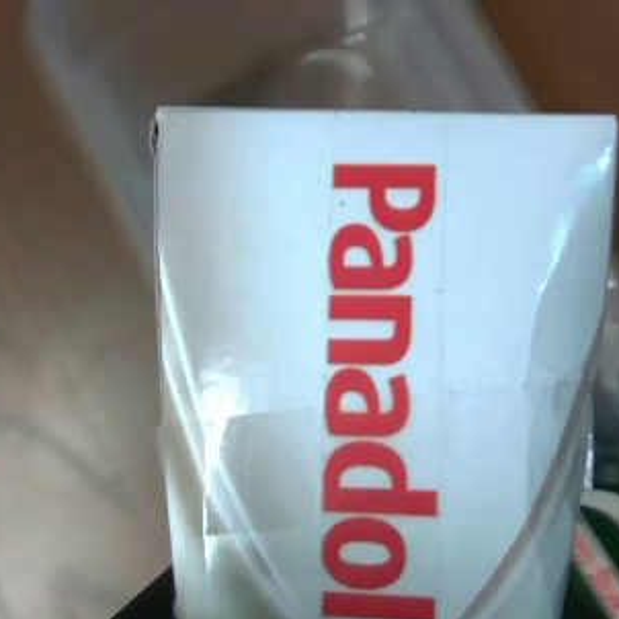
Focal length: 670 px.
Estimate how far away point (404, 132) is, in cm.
6.8
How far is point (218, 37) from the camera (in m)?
0.32
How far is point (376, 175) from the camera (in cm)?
6.8
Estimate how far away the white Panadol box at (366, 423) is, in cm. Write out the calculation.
True size ≈ 4.5 cm
Edges: (163, 420), (586, 427)
Apparent size = √((586 - 163)² + (427 - 420)²) = 423 px
Distance = focal length × true size / apparent size = 670 × 4.5 / 423 = 7.1 cm
